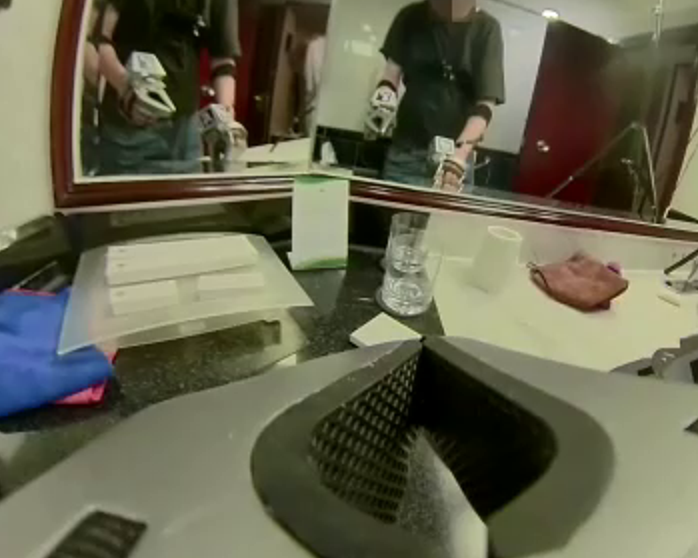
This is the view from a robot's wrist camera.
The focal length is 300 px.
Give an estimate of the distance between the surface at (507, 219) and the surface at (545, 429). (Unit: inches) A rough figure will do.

22 inches

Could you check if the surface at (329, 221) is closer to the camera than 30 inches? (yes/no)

yes

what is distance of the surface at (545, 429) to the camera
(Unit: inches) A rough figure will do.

2 inches

